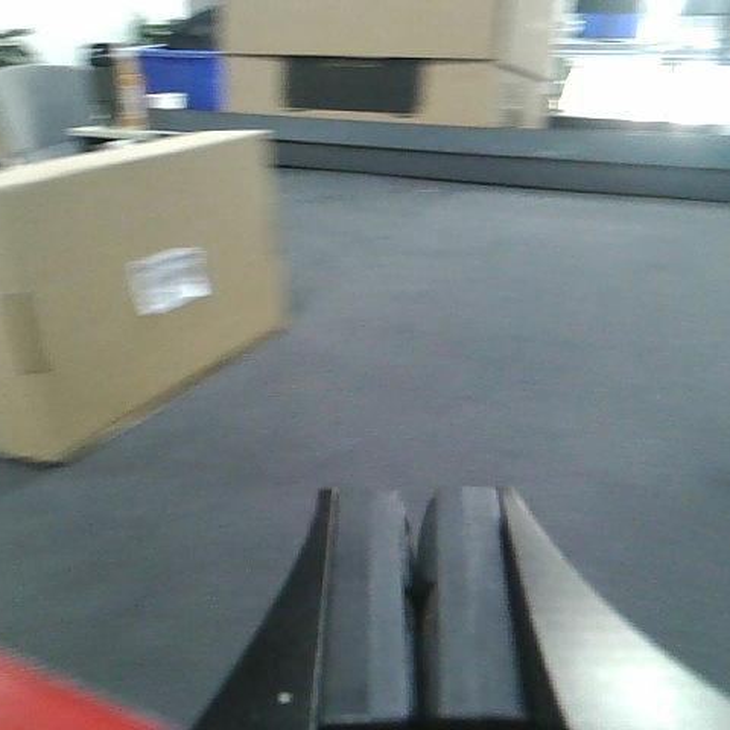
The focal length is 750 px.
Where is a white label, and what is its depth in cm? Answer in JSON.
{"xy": [169, 279], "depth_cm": 52.1}
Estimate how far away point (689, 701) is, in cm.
7.0
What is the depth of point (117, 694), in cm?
27.4
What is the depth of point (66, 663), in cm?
28.7
